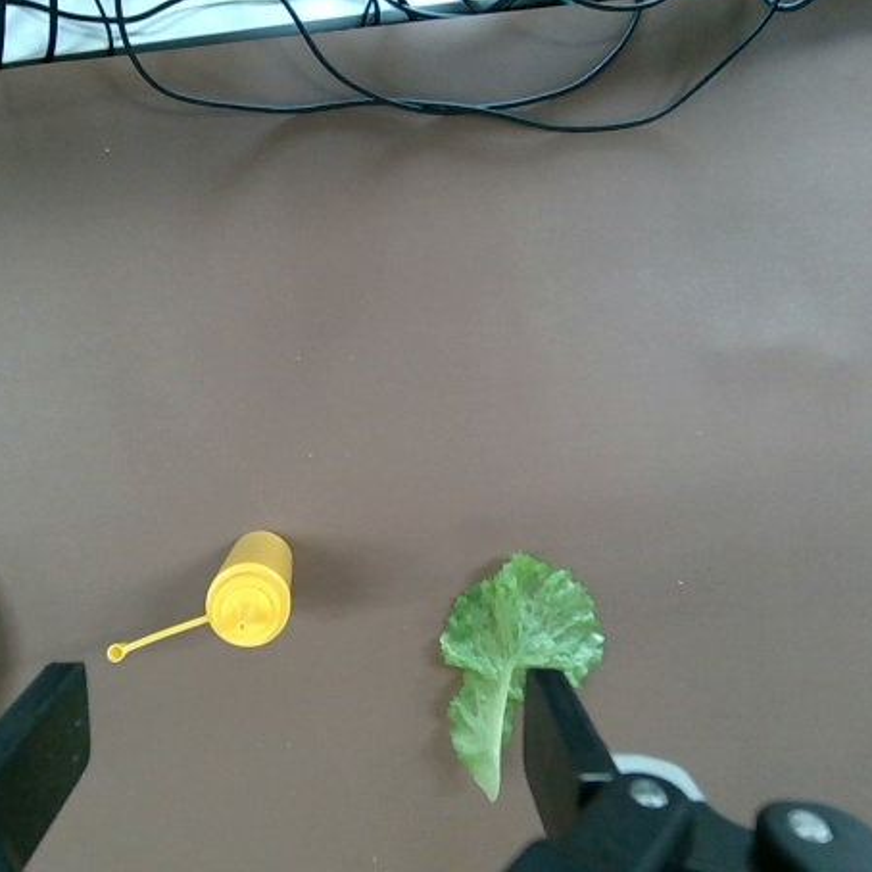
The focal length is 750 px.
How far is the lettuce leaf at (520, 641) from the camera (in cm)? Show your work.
Actual size ≈ 14.7 cm
Edges: (452, 732), (571, 574)
Size in pixels = √((571 - 452)² + (732 - 574)²) = 198 px
Distance = focal length × actual size / size in pixels = 750 × 14.7 / 198 = 55.7 cm
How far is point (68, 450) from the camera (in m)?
0.552
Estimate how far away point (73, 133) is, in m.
0.557
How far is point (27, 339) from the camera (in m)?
0.552
